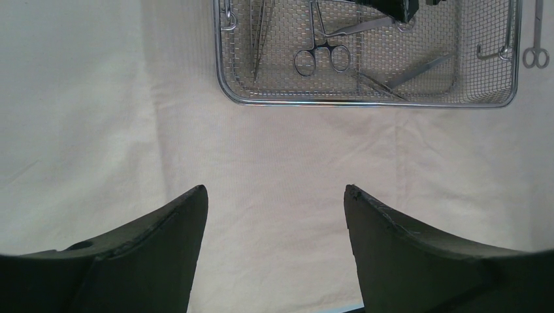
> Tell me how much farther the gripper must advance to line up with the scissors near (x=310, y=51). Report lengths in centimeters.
Along the tool axis, the scissors near (x=310, y=51) sits beyond the tool tip by 21.8 cm.
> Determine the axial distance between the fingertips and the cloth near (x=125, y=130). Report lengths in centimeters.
The cloth near (x=125, y=130) lies ahead of the gripper tips, along the gripper axis, by 11.6 cm.
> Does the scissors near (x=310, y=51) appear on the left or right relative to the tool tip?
Compared with the jaws, the scissors near (x=310, y=51) is off to the right.
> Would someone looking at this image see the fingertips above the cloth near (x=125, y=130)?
No.
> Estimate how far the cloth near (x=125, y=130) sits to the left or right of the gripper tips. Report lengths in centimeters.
The sideways correction needed to align the end effector with the cloth near (x=125, y=130) is 15.0 cm to the left.
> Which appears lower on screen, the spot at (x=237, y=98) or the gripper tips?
The gripper tips are lower in the image.
